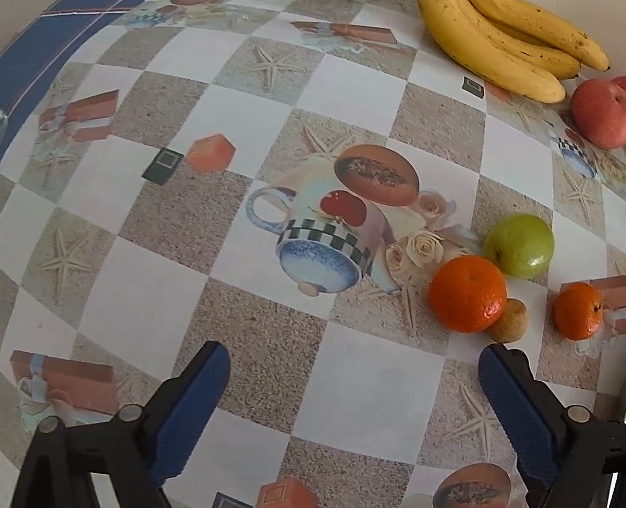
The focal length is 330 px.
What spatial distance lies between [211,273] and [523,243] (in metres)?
0.166

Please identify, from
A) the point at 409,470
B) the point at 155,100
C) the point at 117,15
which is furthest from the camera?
the point at 117,15

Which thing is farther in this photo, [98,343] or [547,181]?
[547,181]

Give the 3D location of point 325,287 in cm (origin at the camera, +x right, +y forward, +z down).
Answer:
(0.6, 17.0, 1.7)

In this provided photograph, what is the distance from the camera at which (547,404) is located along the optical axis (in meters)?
0.065

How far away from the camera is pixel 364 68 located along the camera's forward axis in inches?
8.69

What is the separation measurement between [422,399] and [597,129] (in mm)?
286

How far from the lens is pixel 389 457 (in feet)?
0.464

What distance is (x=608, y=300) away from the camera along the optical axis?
0.568ft

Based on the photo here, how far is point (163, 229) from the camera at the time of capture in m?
0.175

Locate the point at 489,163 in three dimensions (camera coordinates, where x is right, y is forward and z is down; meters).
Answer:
(0.122, 0.200, -0.064)

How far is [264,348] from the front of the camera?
0.158m

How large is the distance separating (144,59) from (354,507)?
0.344 m

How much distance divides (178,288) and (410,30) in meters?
0.296

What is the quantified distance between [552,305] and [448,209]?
0.318 ft

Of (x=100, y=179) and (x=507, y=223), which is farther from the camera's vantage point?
(x=100, y=179)

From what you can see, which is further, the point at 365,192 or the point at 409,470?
the point at 365,192

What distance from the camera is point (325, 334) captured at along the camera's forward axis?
0.531 ft

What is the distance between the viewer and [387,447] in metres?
0.143

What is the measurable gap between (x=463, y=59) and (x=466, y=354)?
23.6 cm

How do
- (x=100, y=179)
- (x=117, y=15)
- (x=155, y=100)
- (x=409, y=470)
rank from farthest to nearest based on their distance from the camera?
(x=117, y=15) → (x=155, y=100) → (x=100, y=179) → (x=409, y=470)

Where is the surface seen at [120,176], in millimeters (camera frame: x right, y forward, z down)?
(-127, 184, -49)

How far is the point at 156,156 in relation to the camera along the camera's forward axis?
189 millimetres
